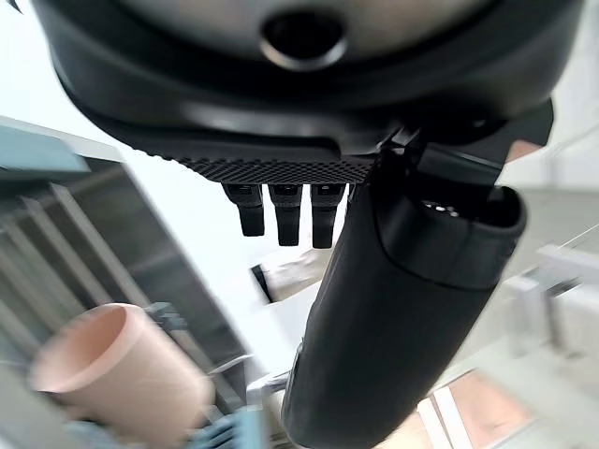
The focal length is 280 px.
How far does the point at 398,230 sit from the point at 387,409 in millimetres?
70

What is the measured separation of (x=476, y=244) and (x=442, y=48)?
0.137ft

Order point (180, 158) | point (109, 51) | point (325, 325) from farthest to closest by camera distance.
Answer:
1. point (325, 325)
2. point (180, 158)
3. point (109, 51)

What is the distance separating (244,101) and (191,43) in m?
0.011

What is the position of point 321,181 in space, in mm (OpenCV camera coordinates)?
(3, -19, 98)

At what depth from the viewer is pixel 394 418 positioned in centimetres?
10.1

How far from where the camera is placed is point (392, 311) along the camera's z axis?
0.257 ft

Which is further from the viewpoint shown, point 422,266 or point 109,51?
point 422,266

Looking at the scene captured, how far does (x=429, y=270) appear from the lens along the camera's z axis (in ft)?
0.228

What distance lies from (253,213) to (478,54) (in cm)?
12.5

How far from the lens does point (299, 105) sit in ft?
0.166

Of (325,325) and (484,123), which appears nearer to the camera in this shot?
(484,123)

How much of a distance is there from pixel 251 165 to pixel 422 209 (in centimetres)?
4.7

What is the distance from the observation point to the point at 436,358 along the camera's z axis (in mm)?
85

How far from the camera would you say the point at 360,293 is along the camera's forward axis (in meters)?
0.081

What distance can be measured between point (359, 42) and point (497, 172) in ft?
0.138

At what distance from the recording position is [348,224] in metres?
0.085

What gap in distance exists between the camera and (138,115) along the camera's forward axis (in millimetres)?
55

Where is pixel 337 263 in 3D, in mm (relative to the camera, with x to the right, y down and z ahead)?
(8, 9, 91)

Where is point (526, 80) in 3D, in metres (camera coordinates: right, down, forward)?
(0.036, -0.026, 0.047)

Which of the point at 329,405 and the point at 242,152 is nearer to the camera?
the point at 242,152

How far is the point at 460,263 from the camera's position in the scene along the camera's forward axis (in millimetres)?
68

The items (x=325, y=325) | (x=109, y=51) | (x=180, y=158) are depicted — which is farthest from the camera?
(x=325, y=325)
